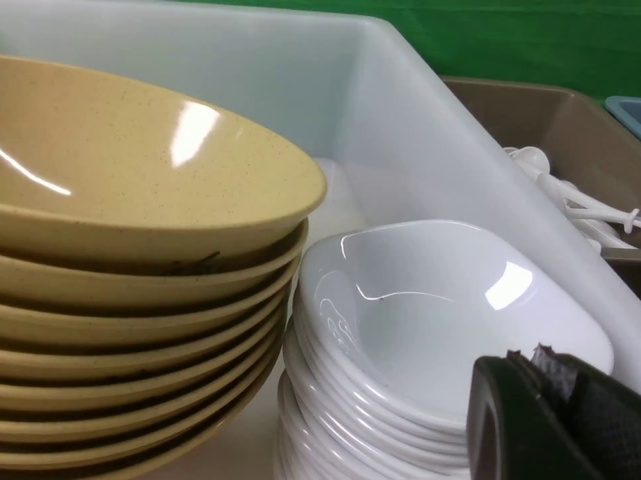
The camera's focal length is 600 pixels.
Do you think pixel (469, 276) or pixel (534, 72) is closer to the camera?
Pixel (469, 276) is nearer the lens.
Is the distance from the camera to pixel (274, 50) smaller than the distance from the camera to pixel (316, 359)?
No
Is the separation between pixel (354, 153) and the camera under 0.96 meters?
Yes
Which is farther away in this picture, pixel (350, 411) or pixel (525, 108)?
Pixel (525, 108) is the more distant one.
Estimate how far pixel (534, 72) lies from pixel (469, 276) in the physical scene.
They're about 0.491 meters apart.
